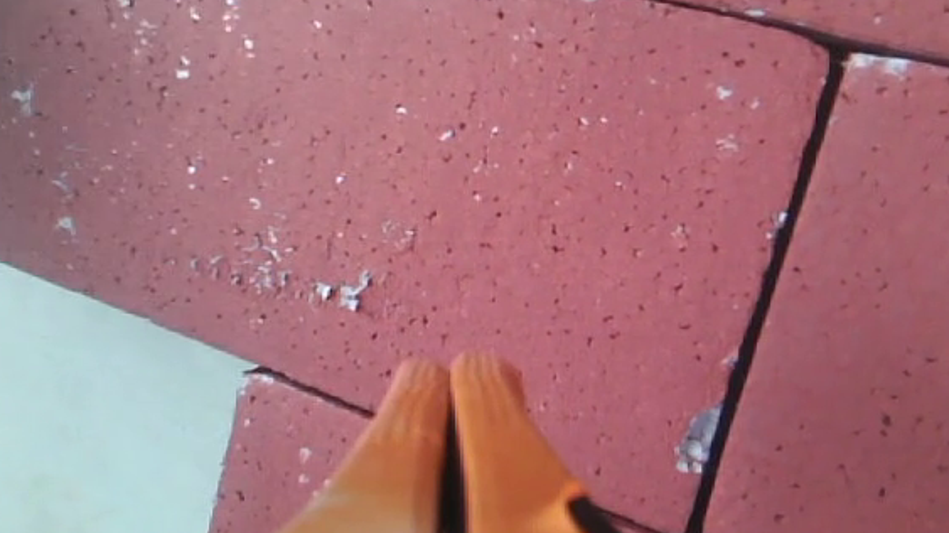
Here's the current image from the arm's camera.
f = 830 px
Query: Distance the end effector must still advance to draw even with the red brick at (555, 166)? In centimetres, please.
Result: 8.9 cm ahead.
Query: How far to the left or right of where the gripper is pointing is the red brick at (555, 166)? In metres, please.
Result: Just about 0.025 m right.
